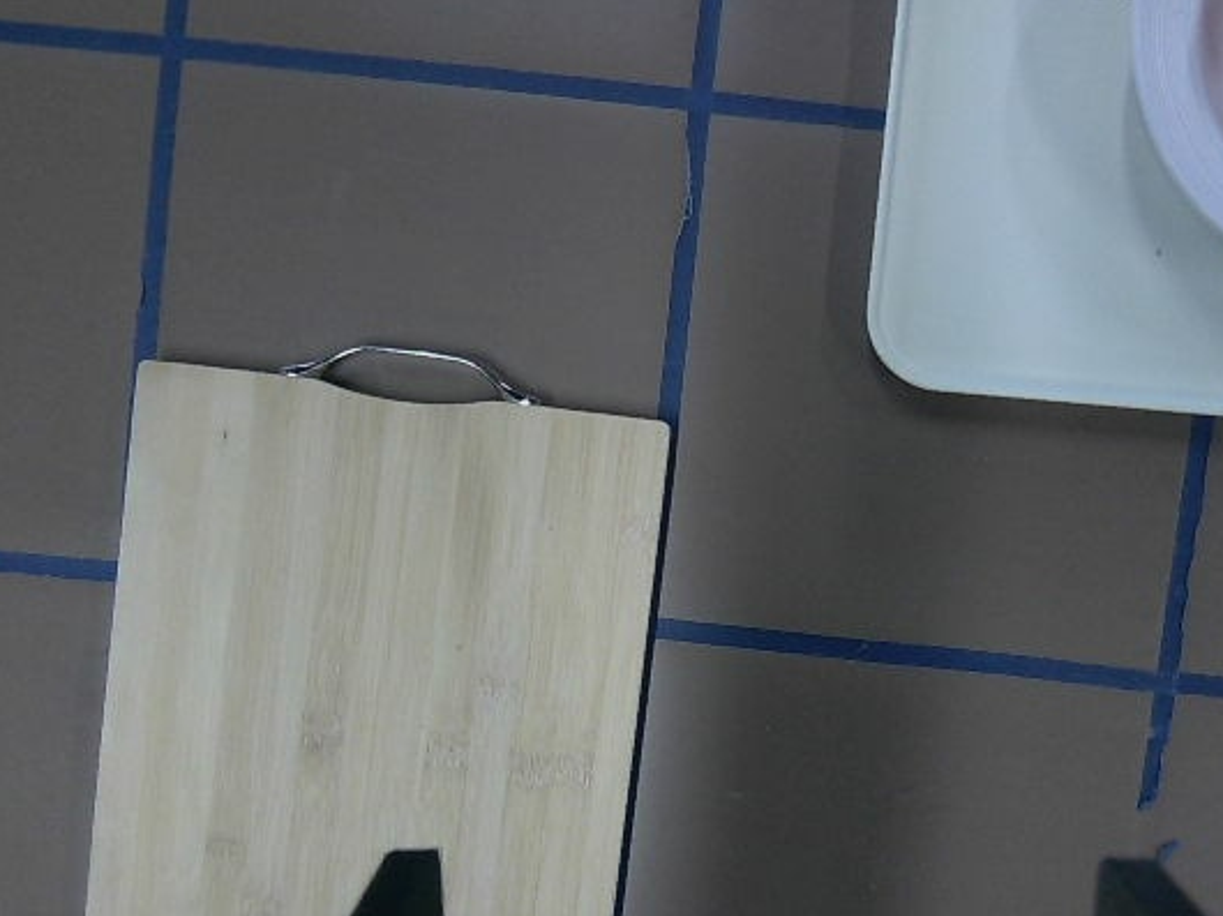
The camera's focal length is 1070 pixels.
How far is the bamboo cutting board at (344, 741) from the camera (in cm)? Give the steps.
Physical size: about 23.6 cm
Edges: (105, 716), (628, 771)
Size in pixels = sqrt((628 - 105)^2 + (771 - 716)^2) = 526 px
Depth = focal length * physical size / size in pixels = 1070 * 23.6 / 526 = 48.0 cm
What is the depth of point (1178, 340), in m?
0.48
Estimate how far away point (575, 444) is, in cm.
47.5
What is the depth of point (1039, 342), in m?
0.48
